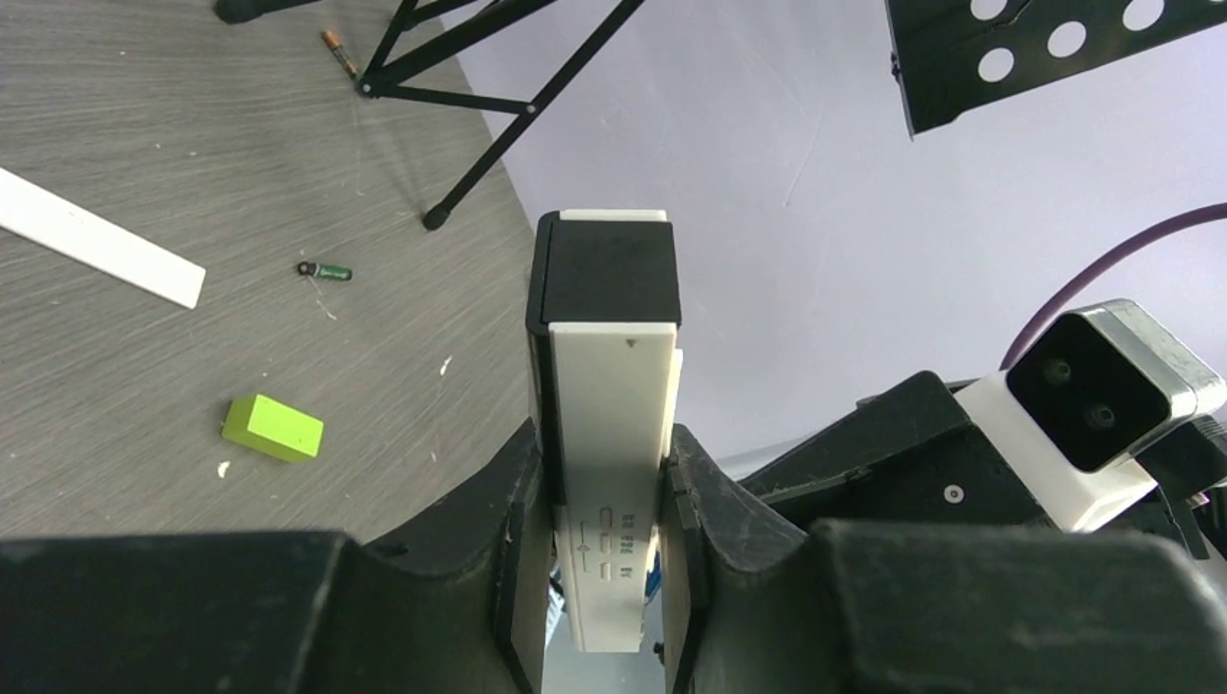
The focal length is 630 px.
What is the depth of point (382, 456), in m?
0.484
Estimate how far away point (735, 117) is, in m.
0.738
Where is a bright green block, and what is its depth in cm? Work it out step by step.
Location: (269, 427)
Edge pixels: (264, 453), (283, 405)
Span in pixels = √((283 - 264)² + (453 - 405)²) = 52 px
Physical span ≈ 3.2 cm
Depth = focal length × physical span / span in pixels = 630 × 3.2 / 52 = 38.8 cm
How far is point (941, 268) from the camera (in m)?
0.752
